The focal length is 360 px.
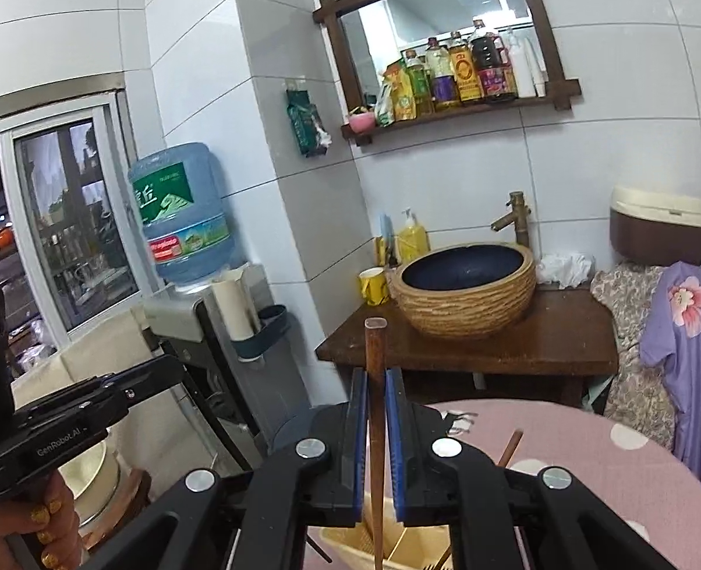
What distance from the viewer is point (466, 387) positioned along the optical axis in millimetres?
1070

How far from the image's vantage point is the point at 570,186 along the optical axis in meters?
0.891

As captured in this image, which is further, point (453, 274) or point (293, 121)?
point (453, 274)

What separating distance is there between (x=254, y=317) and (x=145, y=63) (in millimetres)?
1051

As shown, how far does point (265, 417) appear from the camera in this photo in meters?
1.057

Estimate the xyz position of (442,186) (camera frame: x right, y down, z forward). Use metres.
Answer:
(0.296, -0.321, 1.104)

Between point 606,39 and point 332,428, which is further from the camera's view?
point 606,39

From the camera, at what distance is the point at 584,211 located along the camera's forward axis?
89.5cm

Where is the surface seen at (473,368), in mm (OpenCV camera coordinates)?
(277, 189, 766)

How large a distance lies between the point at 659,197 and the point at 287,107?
103.9 centimetres

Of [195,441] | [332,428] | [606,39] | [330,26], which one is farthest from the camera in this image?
[195,441]

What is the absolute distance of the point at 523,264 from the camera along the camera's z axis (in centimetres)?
80.5

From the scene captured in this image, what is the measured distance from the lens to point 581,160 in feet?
2.761

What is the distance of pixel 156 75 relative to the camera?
39.67 inches

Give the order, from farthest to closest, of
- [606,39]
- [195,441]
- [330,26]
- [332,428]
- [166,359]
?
[195,441], [330,26], [606,39], [166,359], [332,428]

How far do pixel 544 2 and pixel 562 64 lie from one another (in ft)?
0.690

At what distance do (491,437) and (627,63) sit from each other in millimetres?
1049

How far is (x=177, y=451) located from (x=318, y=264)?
0.851 m

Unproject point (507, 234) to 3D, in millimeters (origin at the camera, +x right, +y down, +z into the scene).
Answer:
(495, -161, 1046)

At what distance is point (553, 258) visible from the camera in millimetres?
960

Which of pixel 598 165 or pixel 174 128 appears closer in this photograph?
pixel 598 165

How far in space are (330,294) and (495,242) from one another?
0.552 m

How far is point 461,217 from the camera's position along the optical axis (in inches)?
43.83
